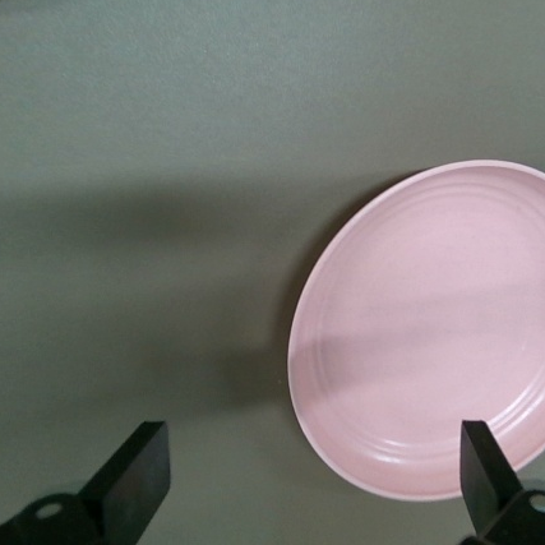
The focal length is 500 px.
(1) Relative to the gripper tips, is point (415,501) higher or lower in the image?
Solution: Lower
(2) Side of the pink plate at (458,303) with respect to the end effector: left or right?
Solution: Right
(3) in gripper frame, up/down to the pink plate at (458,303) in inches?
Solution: Up by 0.7 inches
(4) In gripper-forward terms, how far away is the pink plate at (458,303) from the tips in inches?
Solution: ~4.9 inches
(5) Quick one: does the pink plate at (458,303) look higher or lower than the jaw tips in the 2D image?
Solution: Higher
